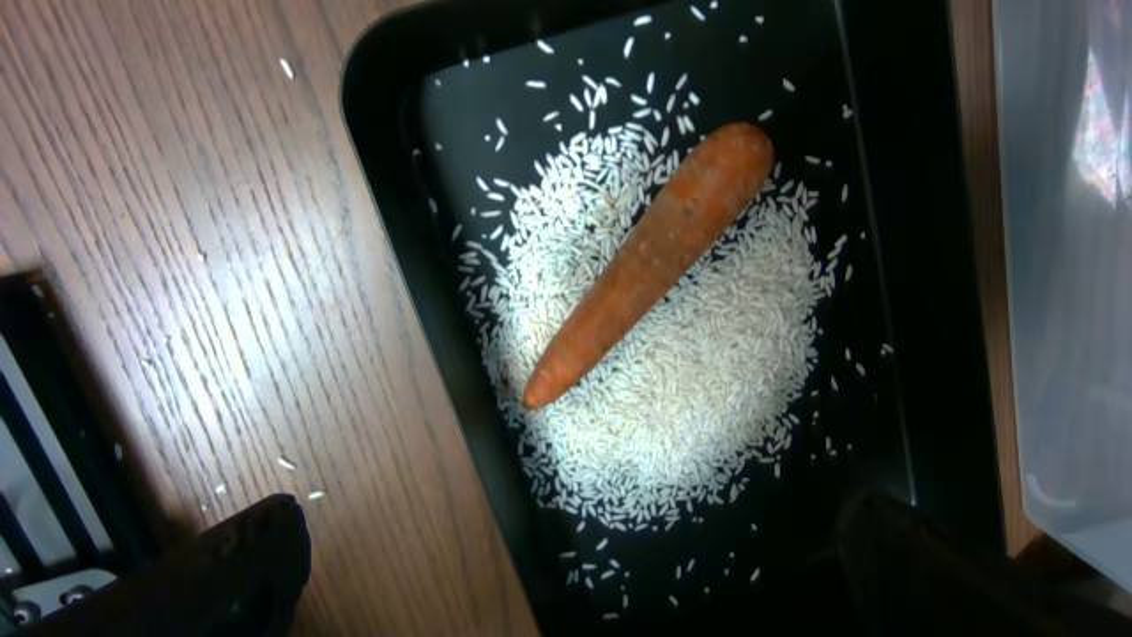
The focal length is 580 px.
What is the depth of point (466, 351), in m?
0.221
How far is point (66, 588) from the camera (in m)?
0.210
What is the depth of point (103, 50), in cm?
18.9
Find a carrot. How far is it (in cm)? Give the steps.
Location: (655, 257)
Opposite edges: (527, 382), (764, 133)
Apparent size = sqrt((764 - 527)^2 + (382 - 133)^2) = 344 px
Real size ≈ 12.3 cm
Distance = focal length * real size / apparent size = 580 * 12.3 / 344 = 20.7 cm
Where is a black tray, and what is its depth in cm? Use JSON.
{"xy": [398, 213], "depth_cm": 19.1}
